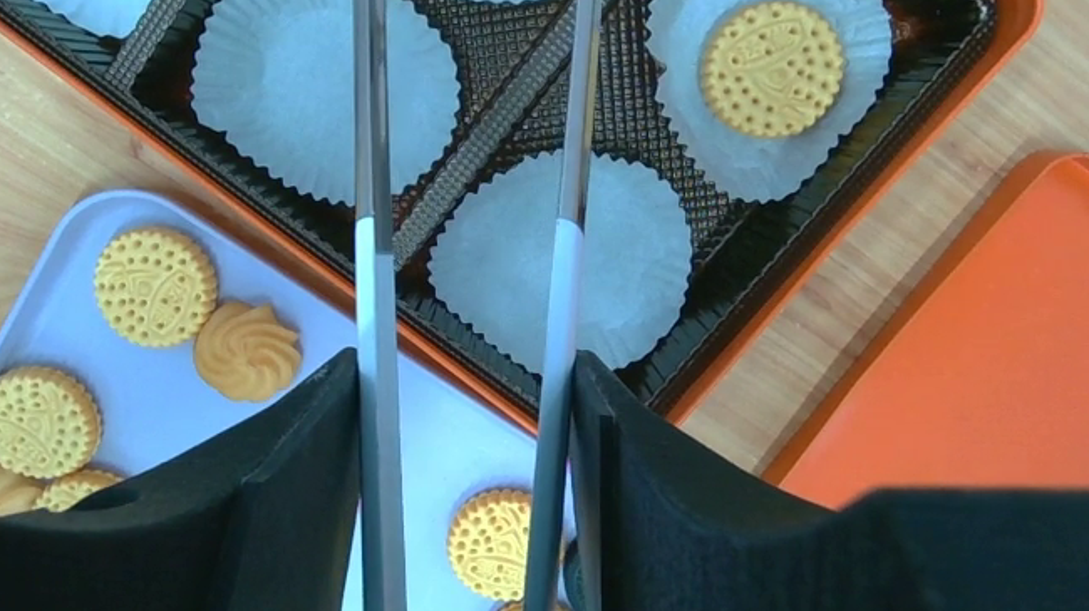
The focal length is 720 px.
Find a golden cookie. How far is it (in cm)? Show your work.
Location: (773, 56)
Opposite edges: (721, 120), (823, 18)
Span in pixels = sqrt((823 - 721)^2 + (120 - 18)^2) = 144 px
True span ≈ 4.8 cm
Distance = focal length * true span / span in pixels = 720 * 4.8 / 144 = 24.0 cm
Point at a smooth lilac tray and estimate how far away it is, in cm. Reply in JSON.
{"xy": [466, 452], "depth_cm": 29.8}
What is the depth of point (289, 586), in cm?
8.3
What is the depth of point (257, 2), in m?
0.244
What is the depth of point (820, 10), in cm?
24.5
